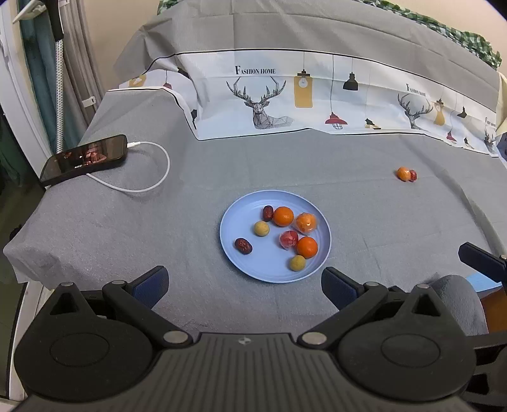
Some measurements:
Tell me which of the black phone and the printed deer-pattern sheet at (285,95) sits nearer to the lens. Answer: The black phone.
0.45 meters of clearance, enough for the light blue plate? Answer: Yes.
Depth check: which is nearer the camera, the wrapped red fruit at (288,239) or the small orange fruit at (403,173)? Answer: The wrapped red fruit.
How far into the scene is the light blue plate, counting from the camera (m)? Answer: 0.378 meters.
